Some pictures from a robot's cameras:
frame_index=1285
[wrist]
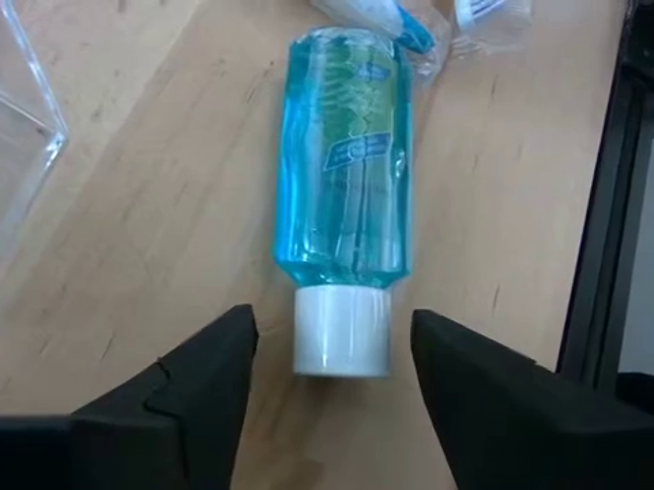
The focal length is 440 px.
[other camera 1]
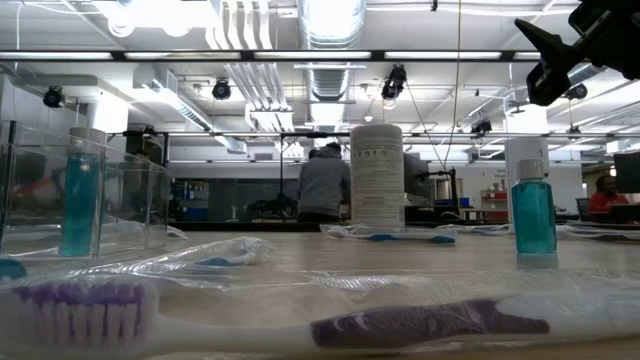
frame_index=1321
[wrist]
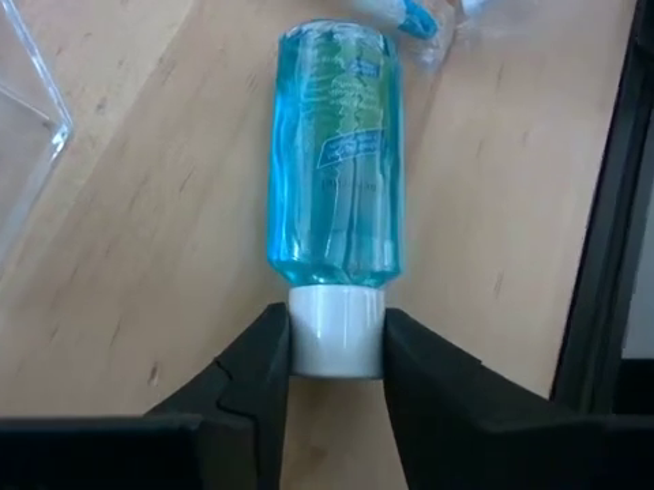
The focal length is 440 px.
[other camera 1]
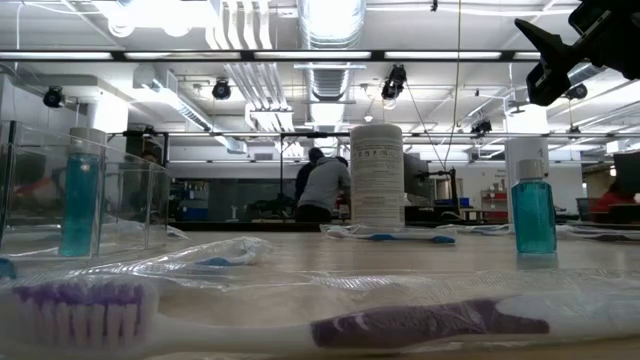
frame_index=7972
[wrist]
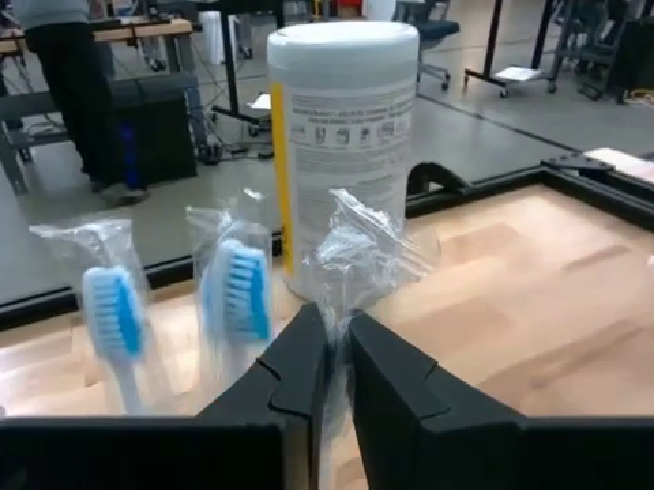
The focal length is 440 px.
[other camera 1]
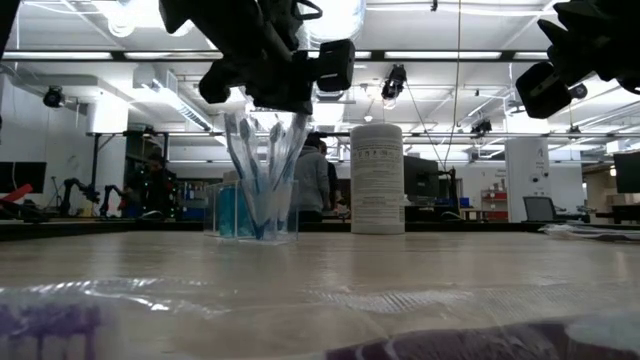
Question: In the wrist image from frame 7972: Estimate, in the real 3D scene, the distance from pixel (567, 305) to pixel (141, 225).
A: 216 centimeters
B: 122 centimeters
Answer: A: 216 centimeters

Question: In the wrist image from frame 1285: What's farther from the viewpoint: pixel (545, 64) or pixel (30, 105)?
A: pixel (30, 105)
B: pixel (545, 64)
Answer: B: pixel (545, 64)

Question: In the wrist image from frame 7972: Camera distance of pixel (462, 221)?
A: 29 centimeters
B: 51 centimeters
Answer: B: 51 centimeters

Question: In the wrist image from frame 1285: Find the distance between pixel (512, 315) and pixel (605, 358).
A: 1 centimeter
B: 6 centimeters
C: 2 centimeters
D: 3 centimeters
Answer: D: 3 centimeters

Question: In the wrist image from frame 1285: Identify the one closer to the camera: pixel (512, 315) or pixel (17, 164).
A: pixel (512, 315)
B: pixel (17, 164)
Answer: B: pixel (17, 164)

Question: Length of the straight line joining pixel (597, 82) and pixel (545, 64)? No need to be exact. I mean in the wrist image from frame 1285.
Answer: 2 centimeters

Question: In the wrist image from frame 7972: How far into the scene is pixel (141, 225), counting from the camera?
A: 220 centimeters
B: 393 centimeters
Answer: A: 220 centimeters

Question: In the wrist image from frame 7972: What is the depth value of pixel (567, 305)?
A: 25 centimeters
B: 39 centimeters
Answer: B: 39 centimeters

